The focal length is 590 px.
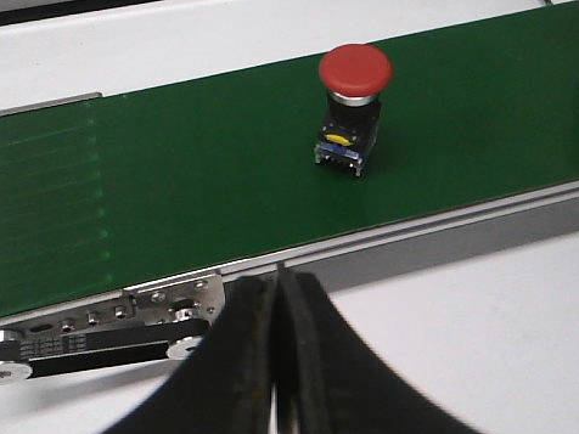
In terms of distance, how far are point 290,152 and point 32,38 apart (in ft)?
1.007

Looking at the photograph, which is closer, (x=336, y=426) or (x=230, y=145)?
(x=336, y=426)

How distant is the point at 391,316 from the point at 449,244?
59 mm

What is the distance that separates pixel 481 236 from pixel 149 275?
0.680ft

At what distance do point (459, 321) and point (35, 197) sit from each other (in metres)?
0.273

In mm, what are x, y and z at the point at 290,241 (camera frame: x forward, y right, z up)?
(340, 0, -14)

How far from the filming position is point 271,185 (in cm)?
36.1

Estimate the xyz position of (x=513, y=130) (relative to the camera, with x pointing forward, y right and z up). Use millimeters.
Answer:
(380, 142, 55)

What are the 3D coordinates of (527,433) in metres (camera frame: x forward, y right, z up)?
(0.351, 0.133, -0.121)

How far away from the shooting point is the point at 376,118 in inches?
13.03

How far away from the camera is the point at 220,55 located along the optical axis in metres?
0.519

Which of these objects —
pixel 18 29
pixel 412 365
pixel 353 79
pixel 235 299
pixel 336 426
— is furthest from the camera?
pixel 18 29

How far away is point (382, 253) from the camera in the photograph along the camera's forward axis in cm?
36.9

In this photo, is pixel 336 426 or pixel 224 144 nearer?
pixel 336 426

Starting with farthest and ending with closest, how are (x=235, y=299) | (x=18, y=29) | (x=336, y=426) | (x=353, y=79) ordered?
(x=18, y=29) > (x=353, y=79) > (x=235, y=299) > (x=336, y=426)

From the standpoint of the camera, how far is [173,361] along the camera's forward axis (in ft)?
1.229

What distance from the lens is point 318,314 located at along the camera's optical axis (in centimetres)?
10.1

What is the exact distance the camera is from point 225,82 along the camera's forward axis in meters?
0.408

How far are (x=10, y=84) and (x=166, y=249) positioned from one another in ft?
0.882

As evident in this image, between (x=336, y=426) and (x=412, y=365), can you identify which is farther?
(x=412, y=365)

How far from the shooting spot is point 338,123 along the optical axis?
0.327 meters

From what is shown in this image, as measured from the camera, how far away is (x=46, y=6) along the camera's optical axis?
544 mm

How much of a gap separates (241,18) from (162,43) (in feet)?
0.253
